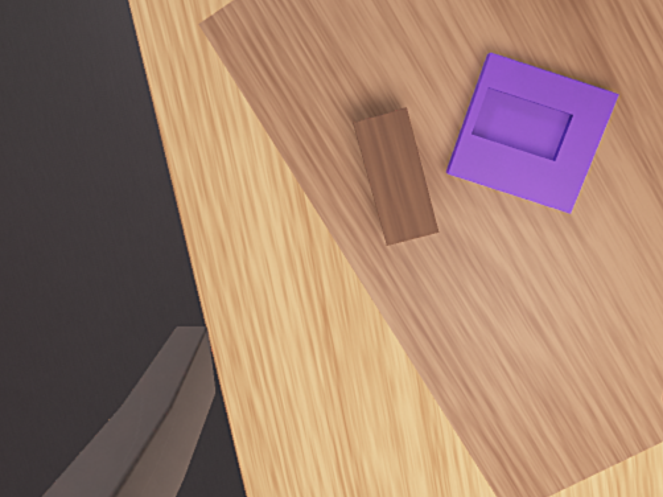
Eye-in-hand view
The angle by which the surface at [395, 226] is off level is 0 deg.
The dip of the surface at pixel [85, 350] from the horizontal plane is 0 deg.
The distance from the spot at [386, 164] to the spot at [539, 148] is 0.111 metres.
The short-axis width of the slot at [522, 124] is 0.034 metres.
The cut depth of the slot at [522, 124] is 0.008 metres.
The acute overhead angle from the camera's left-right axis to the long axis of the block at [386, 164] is 74 deg.
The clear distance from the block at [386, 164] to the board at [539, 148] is 0.017 metres.
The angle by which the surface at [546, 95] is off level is 1 deg.
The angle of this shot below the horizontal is 75 deg.
